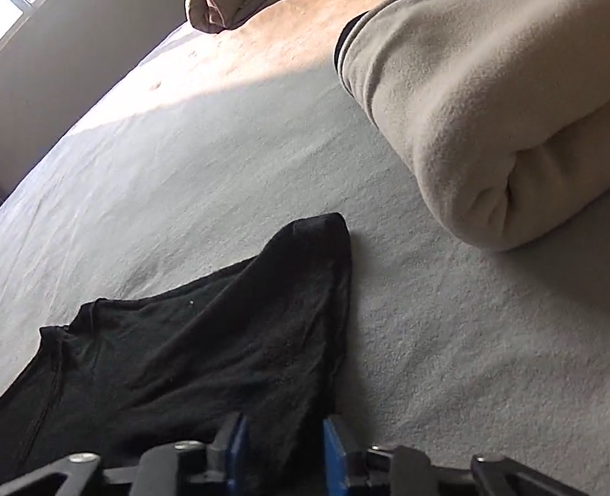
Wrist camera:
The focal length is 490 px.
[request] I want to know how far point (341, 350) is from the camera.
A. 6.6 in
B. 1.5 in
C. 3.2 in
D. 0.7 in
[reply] A.
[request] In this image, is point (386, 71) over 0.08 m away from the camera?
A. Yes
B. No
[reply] A.
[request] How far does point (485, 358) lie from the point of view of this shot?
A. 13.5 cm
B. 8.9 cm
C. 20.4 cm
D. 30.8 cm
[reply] A.
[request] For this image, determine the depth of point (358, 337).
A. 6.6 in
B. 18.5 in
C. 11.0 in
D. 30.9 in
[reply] A.
